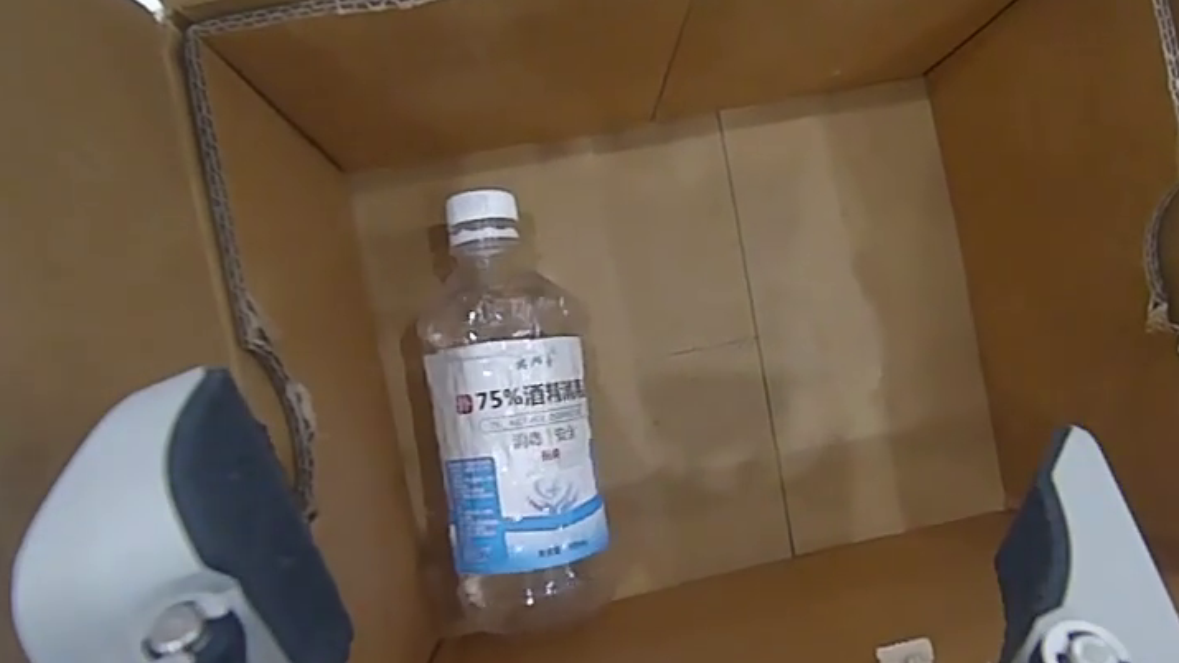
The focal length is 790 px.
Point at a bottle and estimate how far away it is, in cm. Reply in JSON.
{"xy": [502, 337], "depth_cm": 31.8}
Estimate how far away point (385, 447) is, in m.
0.329
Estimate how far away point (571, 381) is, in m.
0.326
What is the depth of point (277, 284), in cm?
24.2
